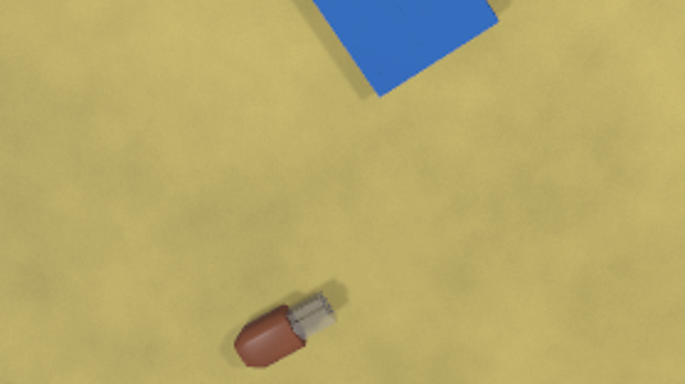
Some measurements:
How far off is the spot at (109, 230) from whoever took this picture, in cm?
about 41.6 centimeters
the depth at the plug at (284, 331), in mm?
about 413 millimeters
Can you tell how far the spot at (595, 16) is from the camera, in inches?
about 14.8 inches
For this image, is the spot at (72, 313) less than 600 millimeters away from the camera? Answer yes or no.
yes
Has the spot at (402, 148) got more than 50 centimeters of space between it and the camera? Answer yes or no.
no
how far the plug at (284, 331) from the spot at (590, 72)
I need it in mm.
about 150 millimeters
